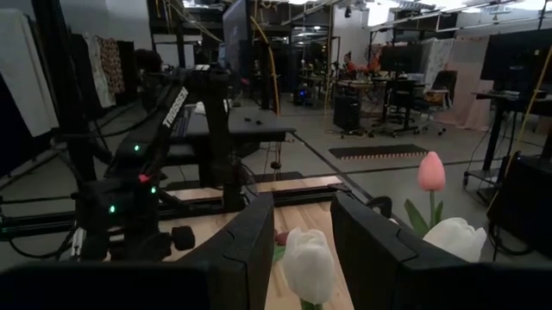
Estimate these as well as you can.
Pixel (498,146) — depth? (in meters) 3.10
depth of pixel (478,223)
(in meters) 2.19
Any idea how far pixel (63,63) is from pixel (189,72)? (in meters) 0.28
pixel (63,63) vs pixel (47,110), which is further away pixel (47,110)
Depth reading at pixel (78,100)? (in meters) 0.63
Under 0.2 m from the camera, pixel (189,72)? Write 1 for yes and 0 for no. 0
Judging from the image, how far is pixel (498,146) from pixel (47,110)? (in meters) 5.19
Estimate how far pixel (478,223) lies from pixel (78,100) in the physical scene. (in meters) 2.65
